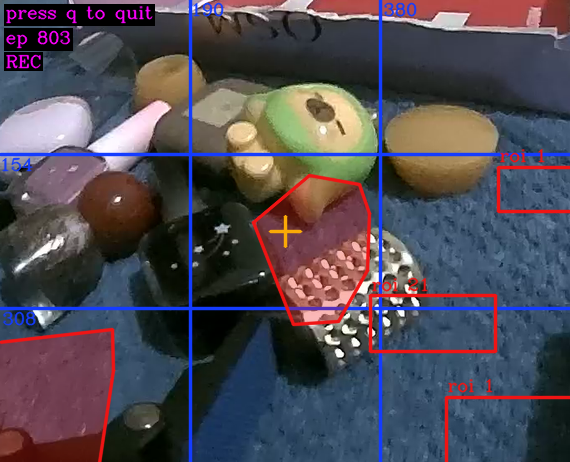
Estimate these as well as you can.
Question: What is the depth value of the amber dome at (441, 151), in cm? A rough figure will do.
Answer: 15

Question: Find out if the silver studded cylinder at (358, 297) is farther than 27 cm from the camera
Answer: no

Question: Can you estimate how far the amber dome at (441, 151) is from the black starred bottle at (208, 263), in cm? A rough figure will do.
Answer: 8

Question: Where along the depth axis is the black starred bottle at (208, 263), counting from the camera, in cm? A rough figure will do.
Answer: 13

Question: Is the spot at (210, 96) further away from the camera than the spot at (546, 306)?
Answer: yes

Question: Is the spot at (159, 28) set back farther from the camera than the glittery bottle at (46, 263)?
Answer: yes

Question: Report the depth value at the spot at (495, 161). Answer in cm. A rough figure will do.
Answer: 17

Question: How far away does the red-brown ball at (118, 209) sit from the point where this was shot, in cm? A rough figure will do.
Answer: 15

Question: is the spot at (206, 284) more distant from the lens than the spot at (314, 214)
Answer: no

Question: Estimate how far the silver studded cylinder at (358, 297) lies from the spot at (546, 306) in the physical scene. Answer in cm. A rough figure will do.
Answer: 5

